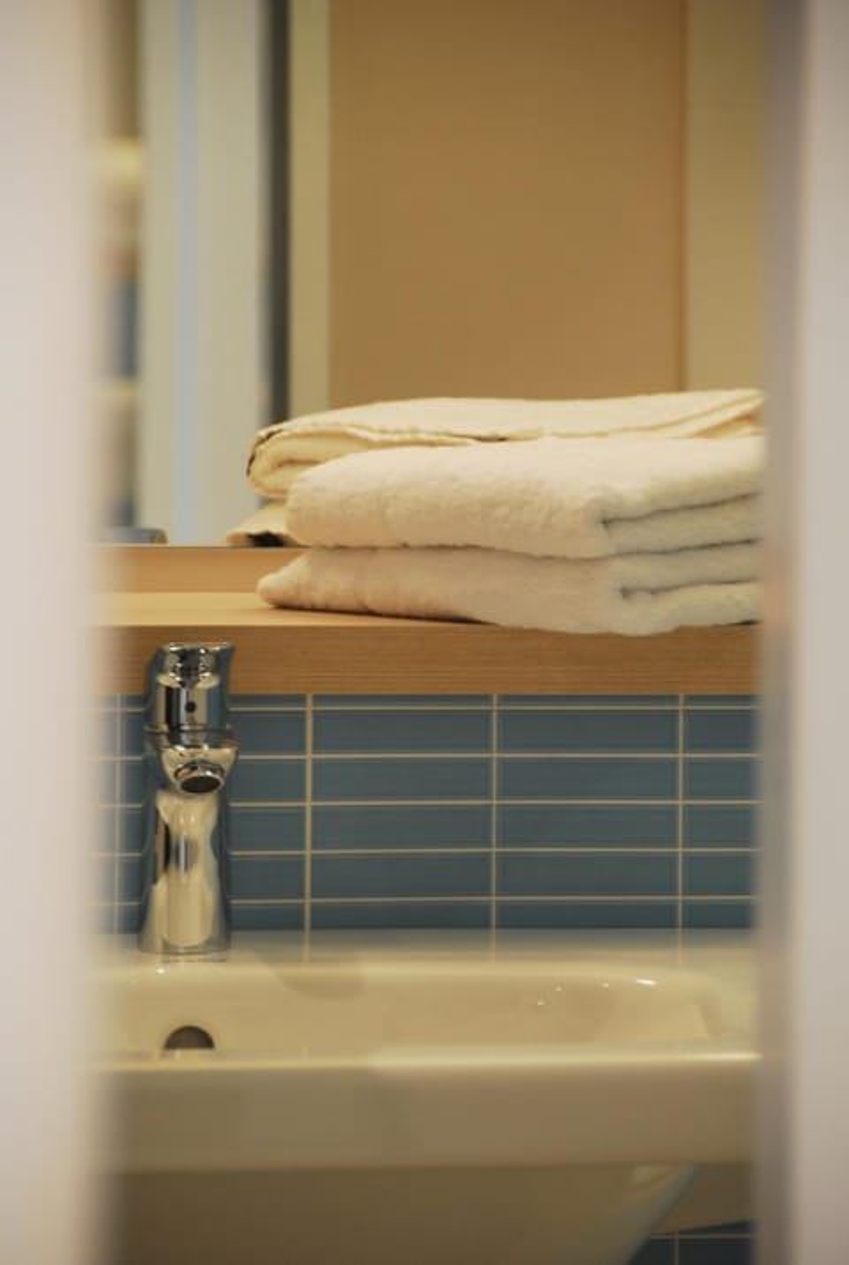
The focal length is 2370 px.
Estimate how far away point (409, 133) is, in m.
1.451
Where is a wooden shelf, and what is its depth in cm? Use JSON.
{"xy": [413, 653], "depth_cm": 125.5}
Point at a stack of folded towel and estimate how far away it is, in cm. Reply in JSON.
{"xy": [522, 508], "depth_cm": 118.6}
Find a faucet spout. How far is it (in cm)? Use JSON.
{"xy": [188, 800], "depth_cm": 124.1}
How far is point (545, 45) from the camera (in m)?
1.443
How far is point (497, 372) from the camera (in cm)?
145.4
